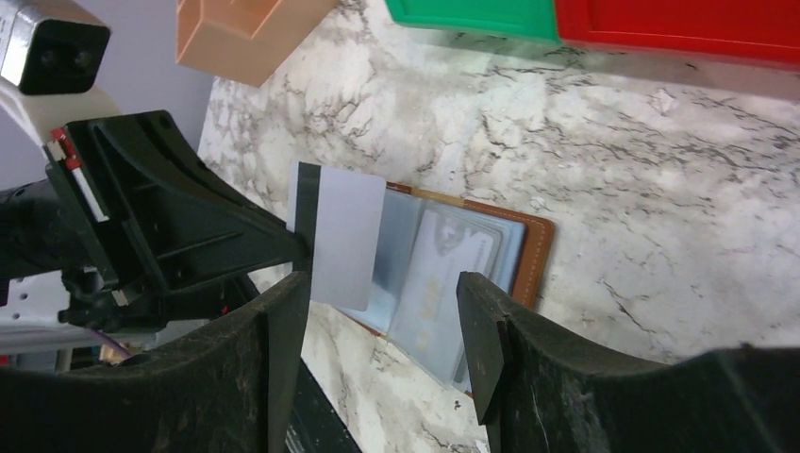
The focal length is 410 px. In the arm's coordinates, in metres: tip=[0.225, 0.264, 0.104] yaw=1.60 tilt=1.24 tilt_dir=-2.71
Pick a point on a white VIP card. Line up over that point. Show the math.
White VIP card: pixel (454, 247)
Spot straight below the gripper: (521, 285)
Error right in the picture ≈ -0.033 m
Error up in the picture ≈ 0.022 m
Picture right, in the arm's axes = (cos(yaw), sin(yaw)) = (cos(1.60), sin(1.60)) = (-0.029, 1.000)
Picture up, in the arm's axes = (-sin(yaw), cos(yaw)) = (-1.000, -0.029)
Move = error right · picture right + error up · picture up = -0.033 · (-0.029, 1.000) + 0.022 · (-1.000, -0.029) = (-0.021, -0.034) m
Target = tip + move = (0.225, 0.264) + (-0.021, -0.034) = (0.204, 0.230) m
Distance to move = √((-0.021)² + (-0.034)²) = 0.040 m
Lined up already (within 0.02 m)? 0.040 ≥ 0.02, so no
